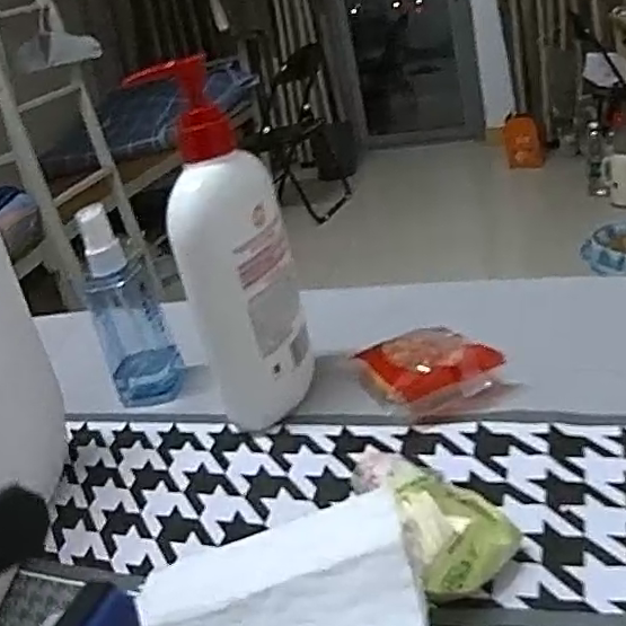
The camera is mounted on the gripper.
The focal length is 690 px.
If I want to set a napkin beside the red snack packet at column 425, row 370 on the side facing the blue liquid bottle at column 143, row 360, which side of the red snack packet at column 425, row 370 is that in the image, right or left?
left
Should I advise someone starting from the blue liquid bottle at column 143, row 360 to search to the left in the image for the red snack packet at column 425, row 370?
no
